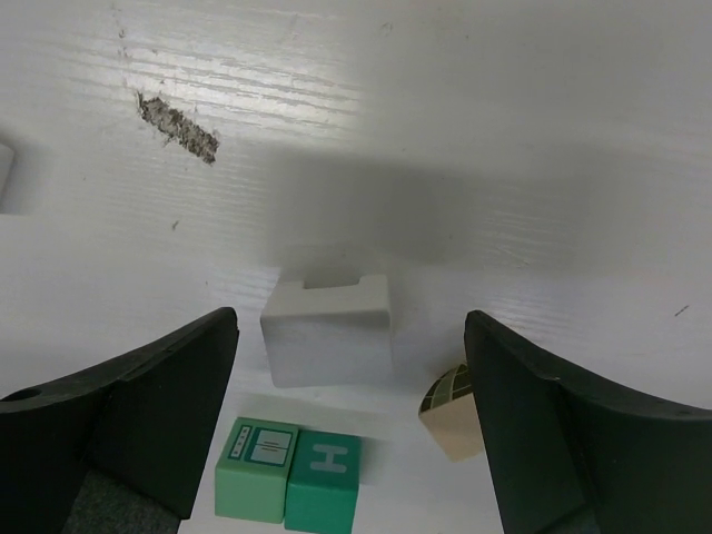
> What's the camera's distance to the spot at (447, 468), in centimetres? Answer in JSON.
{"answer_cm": 21.0}
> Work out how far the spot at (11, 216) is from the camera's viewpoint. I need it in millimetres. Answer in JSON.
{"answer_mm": 167}
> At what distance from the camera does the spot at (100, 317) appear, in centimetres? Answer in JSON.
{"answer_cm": 18.3}
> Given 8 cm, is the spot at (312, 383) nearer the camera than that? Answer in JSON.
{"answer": false}
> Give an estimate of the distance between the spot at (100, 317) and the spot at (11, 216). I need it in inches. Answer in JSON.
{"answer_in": 2.0}
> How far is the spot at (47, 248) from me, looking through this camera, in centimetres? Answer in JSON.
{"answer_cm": 17.2}
